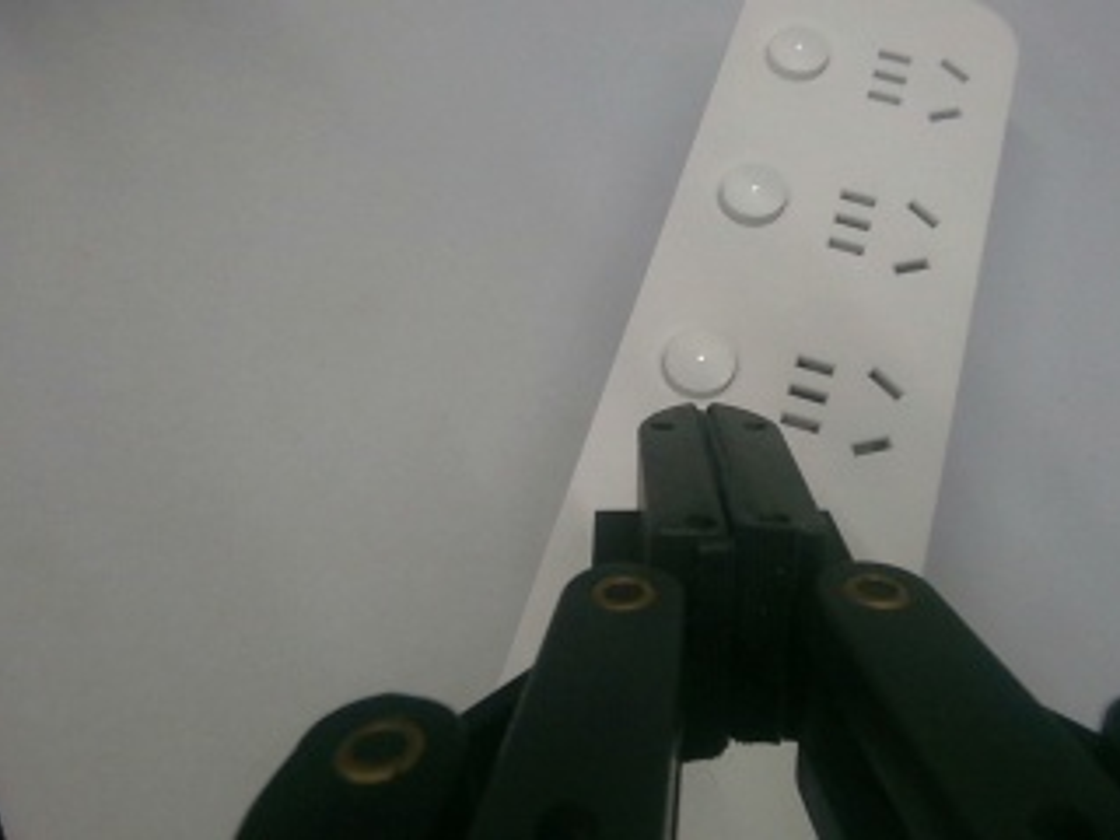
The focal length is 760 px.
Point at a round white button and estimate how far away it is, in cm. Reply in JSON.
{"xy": [698, 358], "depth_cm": 15.1}
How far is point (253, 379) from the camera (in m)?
0.185
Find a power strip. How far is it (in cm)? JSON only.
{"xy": [806, 292], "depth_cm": 15.8}
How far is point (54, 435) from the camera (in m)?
0.179
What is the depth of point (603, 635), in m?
0.064
